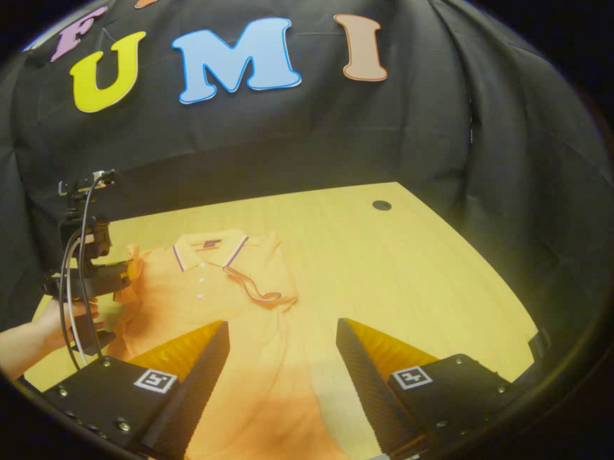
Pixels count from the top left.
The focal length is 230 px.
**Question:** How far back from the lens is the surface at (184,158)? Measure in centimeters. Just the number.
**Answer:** 56.5

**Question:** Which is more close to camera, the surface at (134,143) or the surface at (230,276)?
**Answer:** surface at (230,276)

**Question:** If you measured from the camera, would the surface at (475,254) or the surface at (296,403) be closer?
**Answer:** surface at (296,403)

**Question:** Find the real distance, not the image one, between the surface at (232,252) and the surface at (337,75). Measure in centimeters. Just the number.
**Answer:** 59.8

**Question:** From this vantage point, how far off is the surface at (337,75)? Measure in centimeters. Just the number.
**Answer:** 49.3

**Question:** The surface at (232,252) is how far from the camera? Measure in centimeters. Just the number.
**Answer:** 45.2

